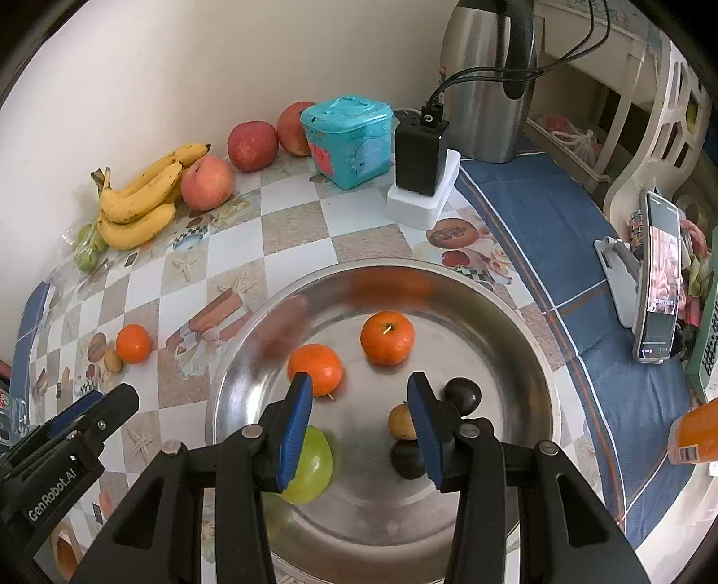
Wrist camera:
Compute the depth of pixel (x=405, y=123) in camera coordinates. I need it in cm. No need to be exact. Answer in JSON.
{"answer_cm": 18}

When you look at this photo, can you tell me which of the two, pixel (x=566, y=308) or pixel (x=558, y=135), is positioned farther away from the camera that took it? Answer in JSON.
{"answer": "pixel (x=558, y=135)"}

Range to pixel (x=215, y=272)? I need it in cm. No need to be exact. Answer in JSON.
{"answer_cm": 25}

